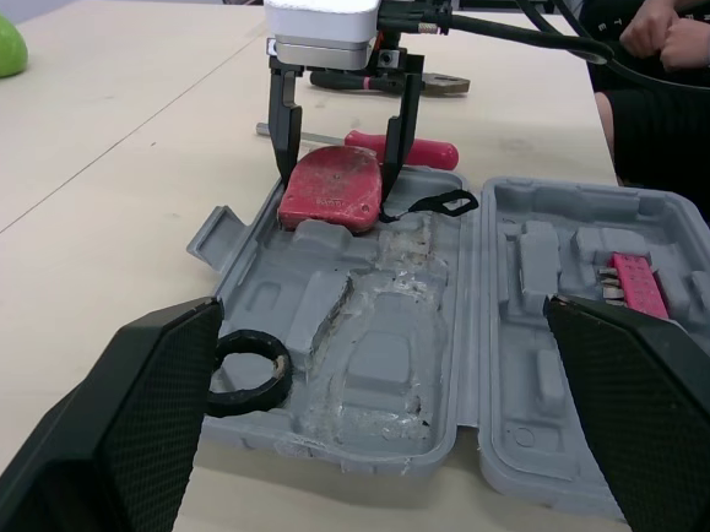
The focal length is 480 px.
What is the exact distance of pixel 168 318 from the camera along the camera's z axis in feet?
0.255

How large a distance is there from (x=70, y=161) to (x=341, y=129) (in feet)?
0.737

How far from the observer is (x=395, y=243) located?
0.901 feet

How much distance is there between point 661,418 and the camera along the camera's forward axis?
0.214 feet

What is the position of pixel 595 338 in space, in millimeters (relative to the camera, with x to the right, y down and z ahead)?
(41, 12, 82)

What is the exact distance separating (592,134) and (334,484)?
356 millimetres

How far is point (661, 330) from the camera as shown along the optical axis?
0.072 meters

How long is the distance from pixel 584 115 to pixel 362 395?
1.170 feet

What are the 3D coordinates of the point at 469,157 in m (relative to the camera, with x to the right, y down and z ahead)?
(0.088, -0.084, 0.374)

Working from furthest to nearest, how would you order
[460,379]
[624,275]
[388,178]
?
[388,178], [624,275], [460,379]

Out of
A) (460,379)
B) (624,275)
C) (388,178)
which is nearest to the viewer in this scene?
(460,379)

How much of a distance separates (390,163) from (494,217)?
0.070 meters

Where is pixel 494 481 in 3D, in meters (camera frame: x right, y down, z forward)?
(0.048, 0.073, 0.163)

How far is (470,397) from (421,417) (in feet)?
0.069

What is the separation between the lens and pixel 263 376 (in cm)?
20.3

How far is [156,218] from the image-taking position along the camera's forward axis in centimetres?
32.3

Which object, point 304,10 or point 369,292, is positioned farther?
point 369,292

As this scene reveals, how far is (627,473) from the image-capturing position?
7.4 cm

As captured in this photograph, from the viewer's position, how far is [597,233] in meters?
0.267

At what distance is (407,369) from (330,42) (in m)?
0.142

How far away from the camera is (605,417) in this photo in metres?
0.080

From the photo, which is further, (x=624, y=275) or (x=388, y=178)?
(x=388, y=178)

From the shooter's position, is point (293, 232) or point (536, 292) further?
point (293, 232)
